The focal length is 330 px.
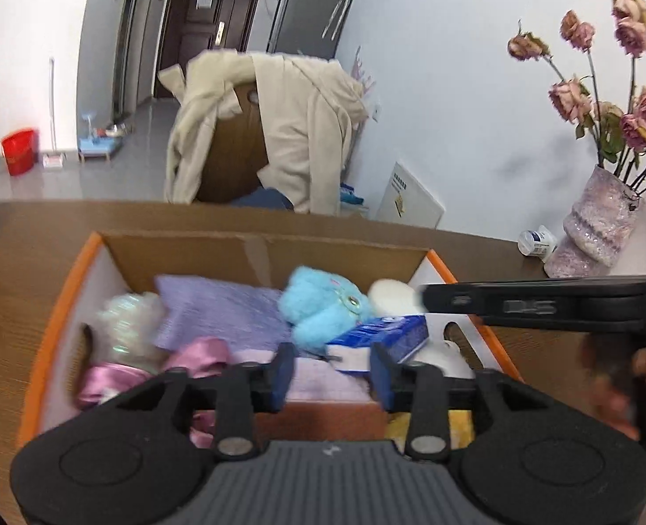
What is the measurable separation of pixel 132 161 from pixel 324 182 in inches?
74.89

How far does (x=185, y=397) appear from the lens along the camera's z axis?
79 mm

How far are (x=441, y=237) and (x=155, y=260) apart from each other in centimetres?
42.8

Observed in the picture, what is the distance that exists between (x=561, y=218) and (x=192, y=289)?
2.385 ft

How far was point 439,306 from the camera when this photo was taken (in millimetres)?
232

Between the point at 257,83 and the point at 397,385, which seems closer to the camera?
the point at 397,385

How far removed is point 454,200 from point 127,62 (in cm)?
355.7

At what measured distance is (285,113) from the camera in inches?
32.04

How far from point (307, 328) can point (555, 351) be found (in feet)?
1.126

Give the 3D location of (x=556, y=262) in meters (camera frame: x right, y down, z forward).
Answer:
(0.427, -0.002, 0.496)

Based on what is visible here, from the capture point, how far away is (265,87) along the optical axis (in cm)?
77.5

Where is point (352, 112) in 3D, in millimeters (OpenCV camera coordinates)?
(78, -411, 835)

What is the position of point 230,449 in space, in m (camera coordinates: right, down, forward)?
(-0.019, 0.038, 0.057)

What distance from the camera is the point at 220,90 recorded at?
2.447 ft

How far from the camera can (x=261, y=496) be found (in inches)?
1.75

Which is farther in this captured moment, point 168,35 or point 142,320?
point 168,35

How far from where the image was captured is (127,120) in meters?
2.744

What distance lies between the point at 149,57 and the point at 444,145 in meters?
3.783

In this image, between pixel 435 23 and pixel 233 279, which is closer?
pixel 233 279

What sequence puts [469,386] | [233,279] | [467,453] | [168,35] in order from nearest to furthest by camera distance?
[467,453] → [469,386] → [233,279] → [168,35]

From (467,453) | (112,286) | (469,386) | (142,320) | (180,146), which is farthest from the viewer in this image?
(180,146)

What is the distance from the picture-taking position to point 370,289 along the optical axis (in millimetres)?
323

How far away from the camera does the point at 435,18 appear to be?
102.3 centimetres
